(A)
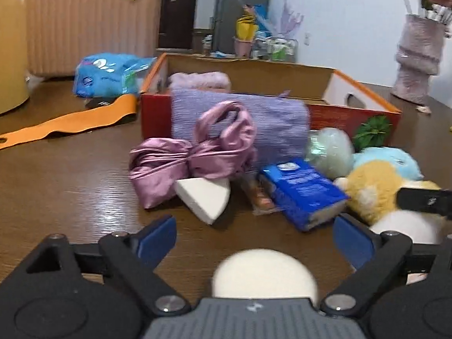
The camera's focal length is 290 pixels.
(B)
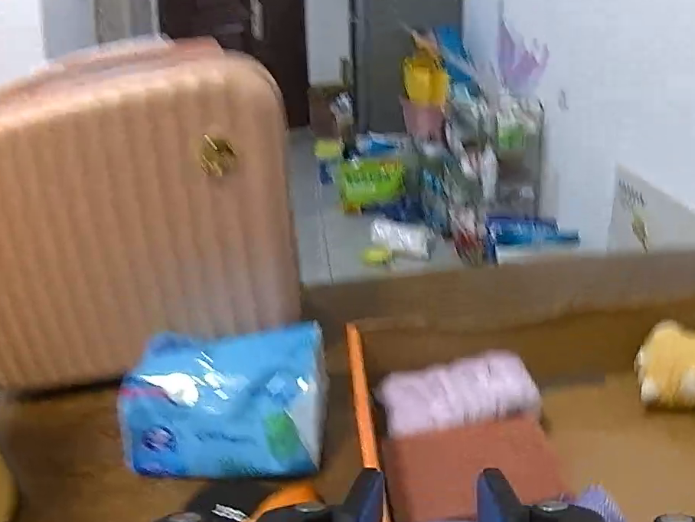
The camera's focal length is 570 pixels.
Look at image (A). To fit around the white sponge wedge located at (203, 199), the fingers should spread 3.8 centimeters.
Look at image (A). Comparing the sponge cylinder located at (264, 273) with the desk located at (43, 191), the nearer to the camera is the sponge cylinder.
